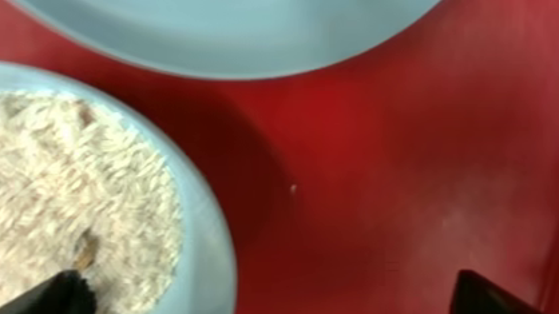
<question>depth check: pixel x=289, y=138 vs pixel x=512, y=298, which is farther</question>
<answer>Pixel x=289, y=138.</answer>
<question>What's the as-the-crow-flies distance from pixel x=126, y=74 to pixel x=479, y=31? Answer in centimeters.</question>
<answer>Around 13.2 cm.</answer>
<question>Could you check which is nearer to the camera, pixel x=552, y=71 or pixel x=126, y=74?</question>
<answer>Pixel x=126, y=74.</answer>
